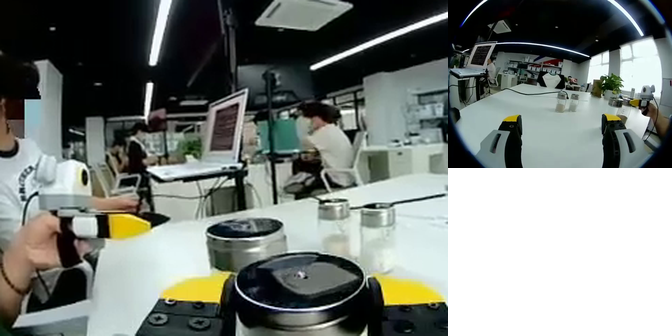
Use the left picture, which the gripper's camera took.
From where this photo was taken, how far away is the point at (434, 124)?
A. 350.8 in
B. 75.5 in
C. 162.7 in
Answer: C
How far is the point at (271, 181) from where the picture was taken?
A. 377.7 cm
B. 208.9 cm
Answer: B
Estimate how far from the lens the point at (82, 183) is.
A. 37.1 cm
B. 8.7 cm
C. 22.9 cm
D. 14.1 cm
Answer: A
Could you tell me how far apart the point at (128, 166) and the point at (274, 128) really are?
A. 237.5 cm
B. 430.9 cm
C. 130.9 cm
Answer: A
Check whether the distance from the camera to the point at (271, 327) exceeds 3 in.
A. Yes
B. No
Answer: A
